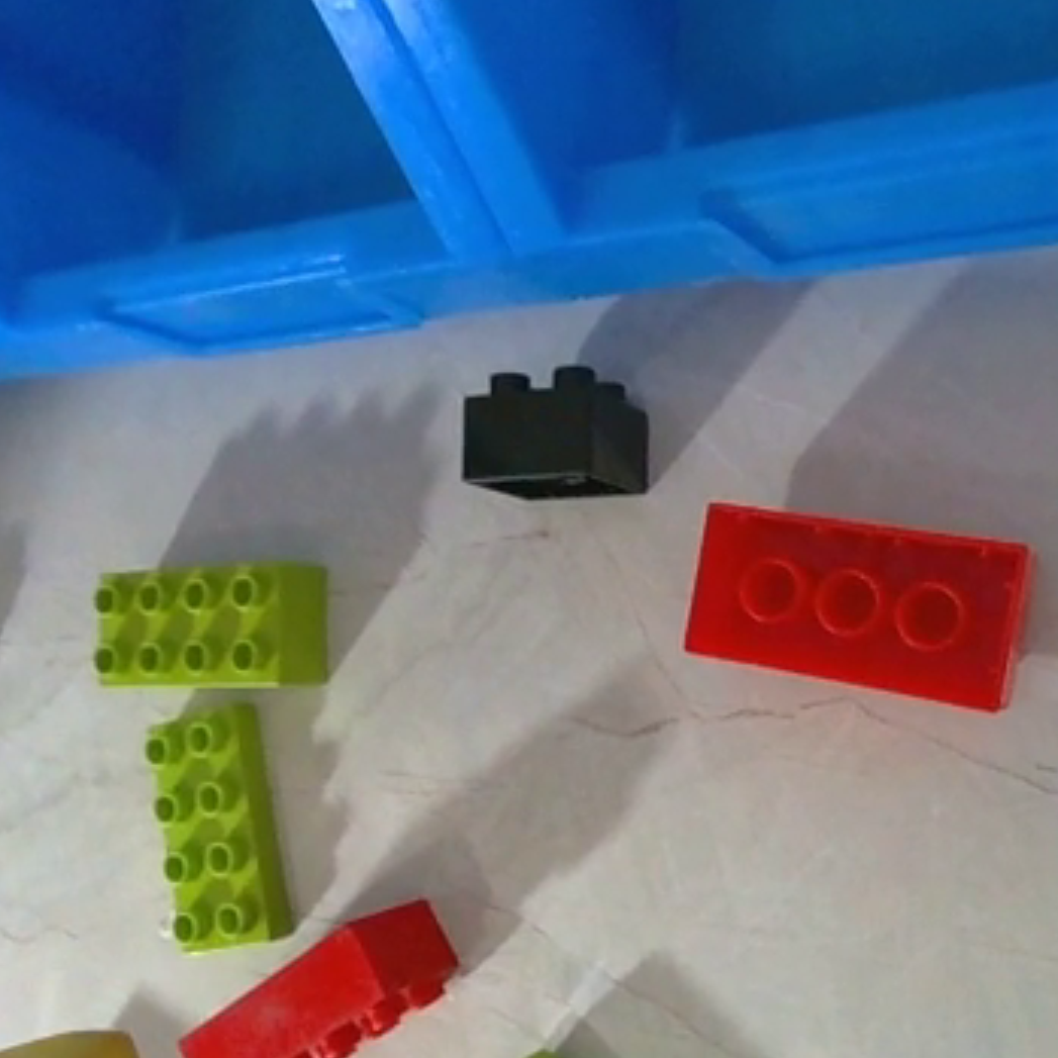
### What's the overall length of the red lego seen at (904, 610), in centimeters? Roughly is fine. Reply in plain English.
From one end to the other, the red lego seen at (904, 610) is roughly 6 centimetres.

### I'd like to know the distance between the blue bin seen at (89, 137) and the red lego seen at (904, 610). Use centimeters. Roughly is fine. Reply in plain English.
The 3D distance between the blue bin seen at (89, 137) and the red lego seen at (904, 610) comes to 24 centimetres.

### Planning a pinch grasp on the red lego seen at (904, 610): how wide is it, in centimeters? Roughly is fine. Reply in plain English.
A gripper closing on the red lego seen at (904, 610) needs an opening of about 3 centimetres.

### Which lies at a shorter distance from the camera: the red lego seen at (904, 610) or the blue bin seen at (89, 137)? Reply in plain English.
Of the red lego seen at (904, 610) and the blue bin seen at (89, 137), the shallower in depth is the red lego.

